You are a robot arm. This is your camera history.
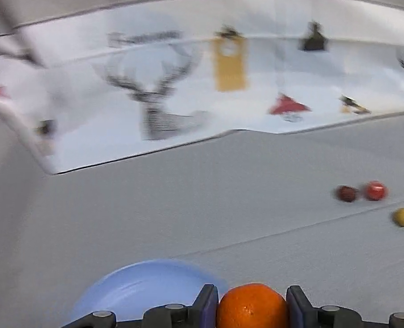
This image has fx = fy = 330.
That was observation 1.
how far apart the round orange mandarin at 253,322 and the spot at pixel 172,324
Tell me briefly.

Best guess: 0.041 metres.

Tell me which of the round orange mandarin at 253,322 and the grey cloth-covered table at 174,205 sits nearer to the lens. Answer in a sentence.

The round orange mandarin is closest.

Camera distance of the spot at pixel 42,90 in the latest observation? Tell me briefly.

Estimated at 0.537 metres.

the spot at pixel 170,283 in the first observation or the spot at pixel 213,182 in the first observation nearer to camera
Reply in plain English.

The spot at pixel 170,283 in the first observation, I think.

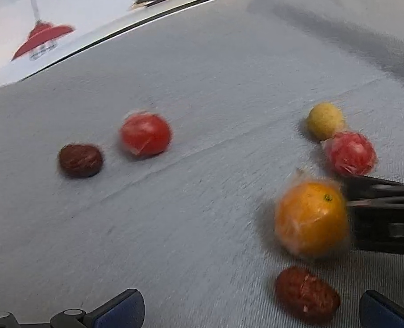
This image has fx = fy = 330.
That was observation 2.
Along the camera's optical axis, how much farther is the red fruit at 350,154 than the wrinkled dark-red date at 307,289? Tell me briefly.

About 0.044 metres further away.

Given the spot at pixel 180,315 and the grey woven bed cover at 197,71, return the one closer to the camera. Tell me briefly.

Closer: the spot at pixel 180,315

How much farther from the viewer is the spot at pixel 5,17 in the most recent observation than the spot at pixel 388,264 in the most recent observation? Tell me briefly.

Around 0.195 metres deeper.

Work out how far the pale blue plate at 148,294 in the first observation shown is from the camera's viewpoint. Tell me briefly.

Estimated at 0.353 metres.

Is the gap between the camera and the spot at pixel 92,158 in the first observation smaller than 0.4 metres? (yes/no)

No.

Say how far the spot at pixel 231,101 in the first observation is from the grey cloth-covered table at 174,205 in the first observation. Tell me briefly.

roughly 0.259 metres

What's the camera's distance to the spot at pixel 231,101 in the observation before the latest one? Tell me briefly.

About 0.629 metres.

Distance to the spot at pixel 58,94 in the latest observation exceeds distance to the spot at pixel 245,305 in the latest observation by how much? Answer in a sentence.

I'd say 0.125 metres.

